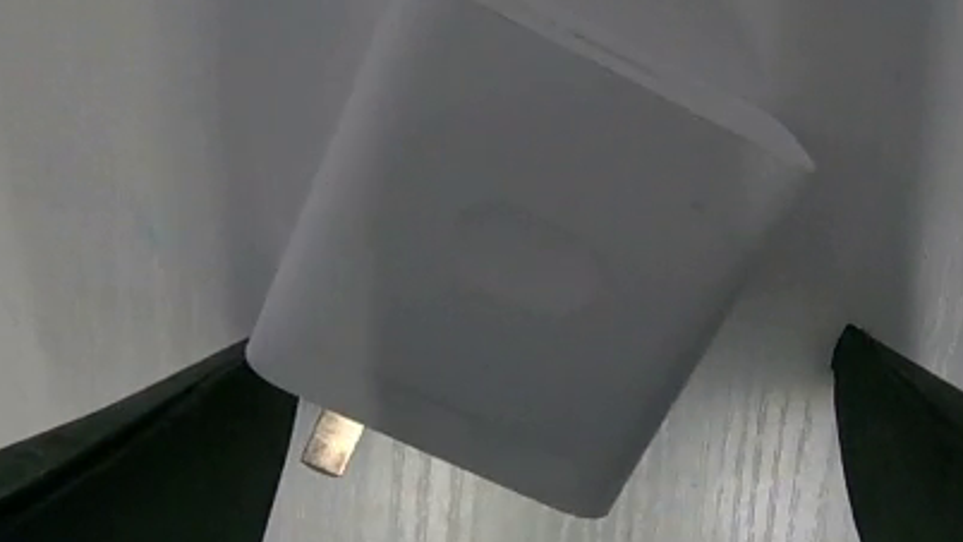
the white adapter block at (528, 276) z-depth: 5 in.
